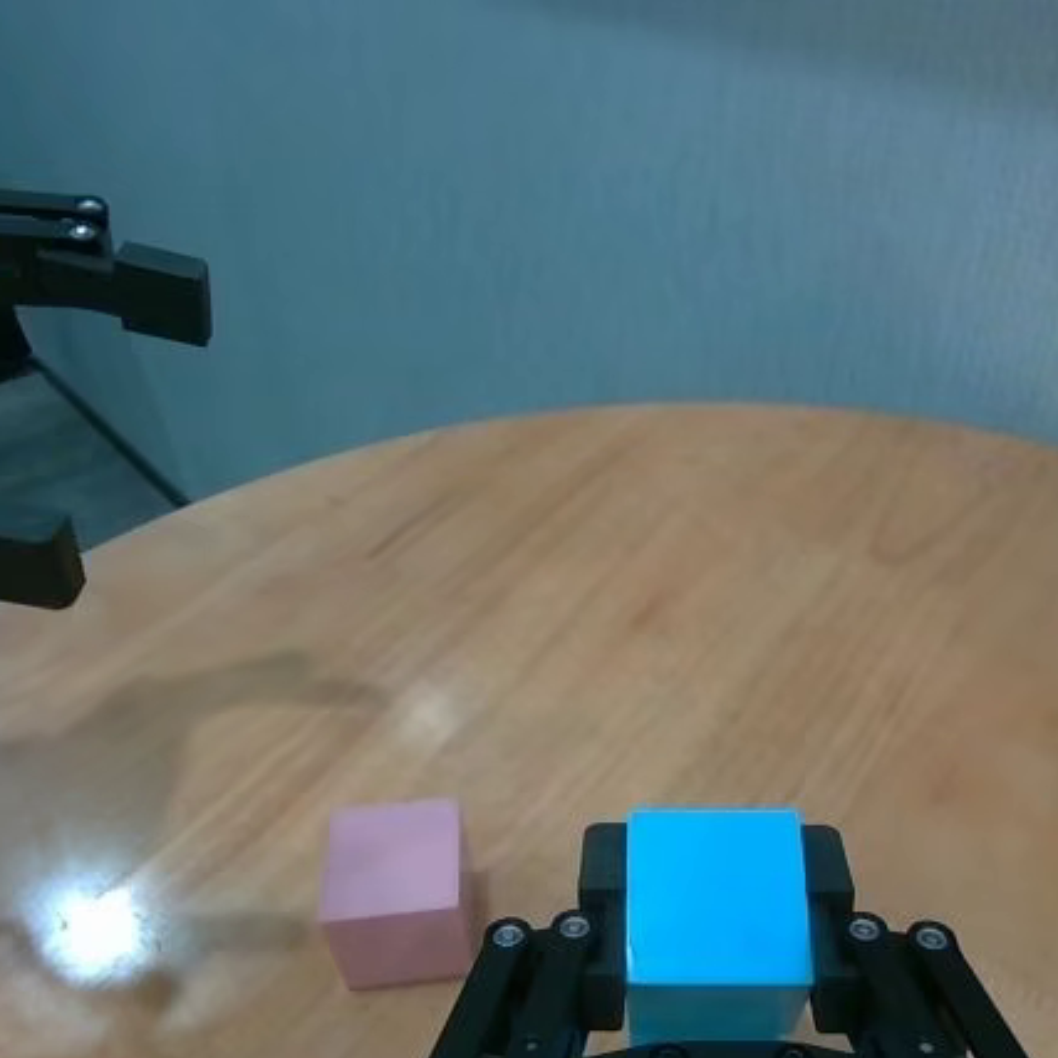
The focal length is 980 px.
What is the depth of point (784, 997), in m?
0.14
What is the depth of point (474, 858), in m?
0.25
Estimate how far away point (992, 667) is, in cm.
30.3
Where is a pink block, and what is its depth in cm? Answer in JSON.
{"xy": [395, 915], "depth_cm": 20.6}
